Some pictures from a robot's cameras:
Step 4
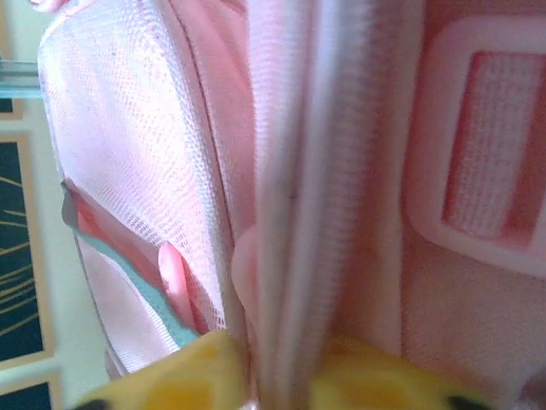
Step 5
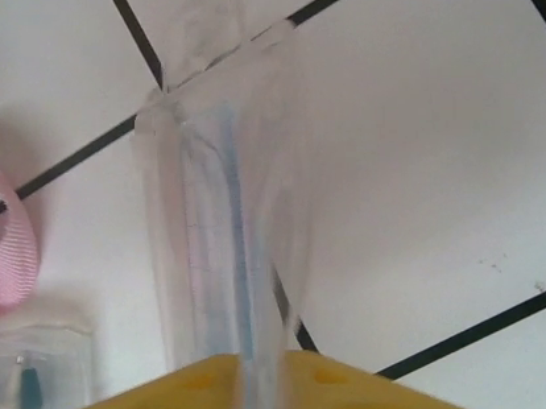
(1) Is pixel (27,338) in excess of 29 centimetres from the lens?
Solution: No
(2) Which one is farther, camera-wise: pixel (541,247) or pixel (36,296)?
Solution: pixel (36,296)
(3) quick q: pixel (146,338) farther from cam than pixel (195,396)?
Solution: Yes
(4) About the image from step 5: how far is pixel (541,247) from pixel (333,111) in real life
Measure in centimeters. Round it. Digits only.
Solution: 7
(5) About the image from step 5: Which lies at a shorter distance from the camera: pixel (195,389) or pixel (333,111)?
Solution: pixel (195,389)
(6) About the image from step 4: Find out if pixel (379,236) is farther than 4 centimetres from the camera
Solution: Yes
